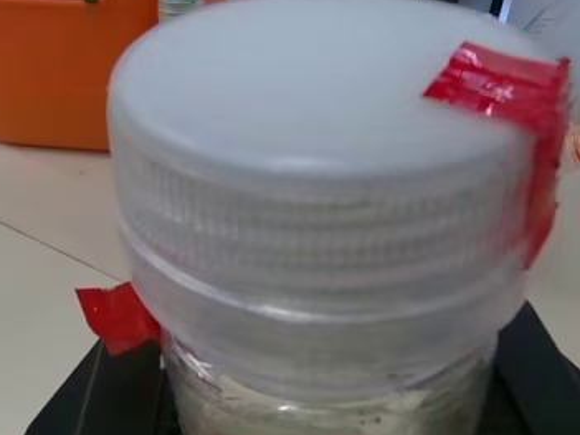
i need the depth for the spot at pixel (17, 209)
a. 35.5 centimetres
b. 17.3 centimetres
a. 35.5 centimetres
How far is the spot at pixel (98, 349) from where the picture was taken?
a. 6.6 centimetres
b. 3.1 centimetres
a. 6.6 centimetres
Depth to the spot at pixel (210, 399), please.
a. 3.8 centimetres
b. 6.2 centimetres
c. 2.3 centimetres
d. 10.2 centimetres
b. 6.2 centimetres
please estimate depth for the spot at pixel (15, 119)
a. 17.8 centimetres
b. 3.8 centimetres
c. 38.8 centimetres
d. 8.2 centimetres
c. 38.8 centimetres
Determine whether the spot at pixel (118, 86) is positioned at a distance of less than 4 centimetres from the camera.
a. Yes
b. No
b. No
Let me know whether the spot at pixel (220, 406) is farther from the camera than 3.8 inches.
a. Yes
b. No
b. No
